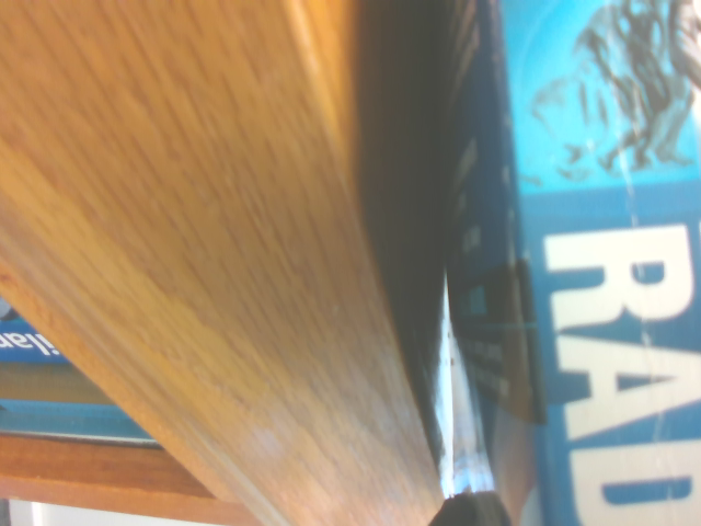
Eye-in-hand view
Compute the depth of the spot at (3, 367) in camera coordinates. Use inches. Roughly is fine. 13 inches, roughly.
